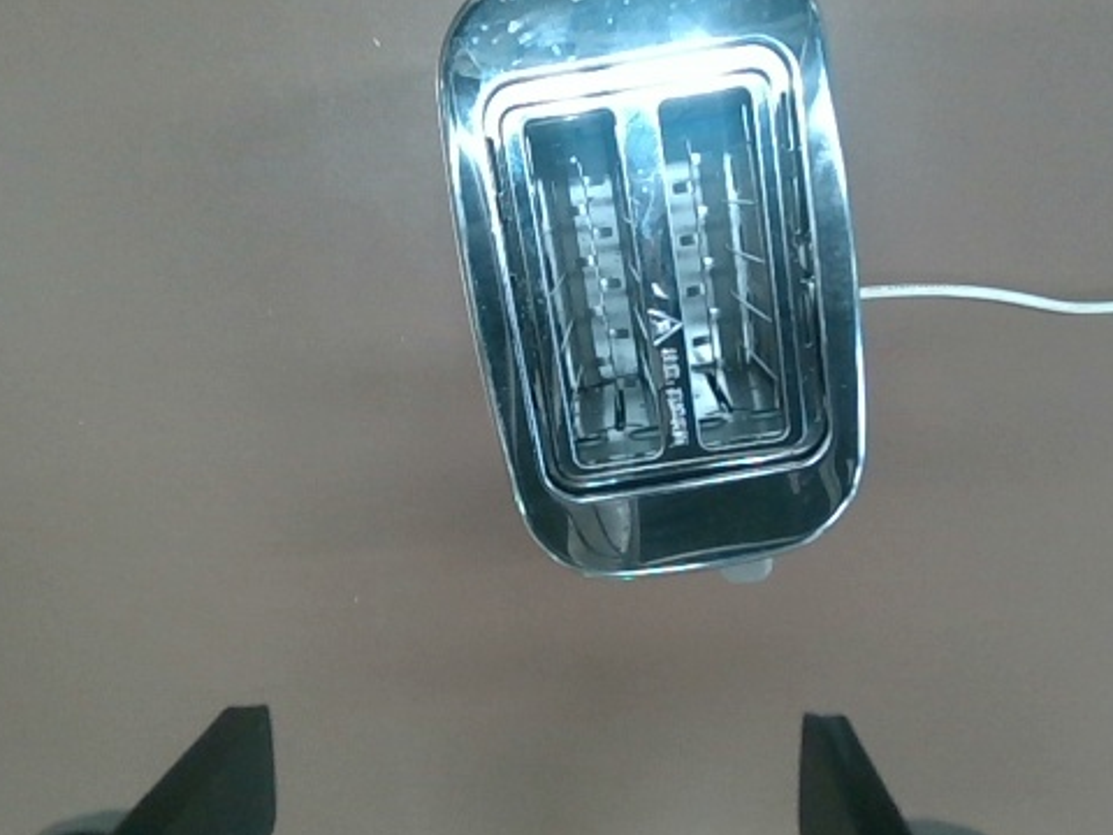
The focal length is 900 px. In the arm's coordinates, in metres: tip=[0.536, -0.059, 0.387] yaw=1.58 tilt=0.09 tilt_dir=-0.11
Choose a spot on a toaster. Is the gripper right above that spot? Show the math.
Toaster: pixel (657, 253)
Spot straight below the gripper: (577, 448)
Error right in the picture ≈ 0.034 m
Error up in the picture ≈ 0.078 m
Picture right, in the arm's axes = (cos(yaw), sin(yaw)) = (cos(1.58), sin(1.58)) = (-0.009, 1.000)
Picture up, in the arm's axes = (-sin(yaw), cos(yaw)) = (-1.000, -0.009)
Move = error right × picture right + error up × picture up = 0.034 × (-0.009, 1.000) + 0.078 × (-1.000, -0.009) = (-0.078, 0.033) m
Target = tip + move = (0.536, -0.059) + (-0.078, 0.033) = (0.458, -0.026) m
Distance to move = √((-0.078)² + 0.033²) = 0.085 m
Lined up (within 0.02 m)? 0.085 ≥ 0.02, so no
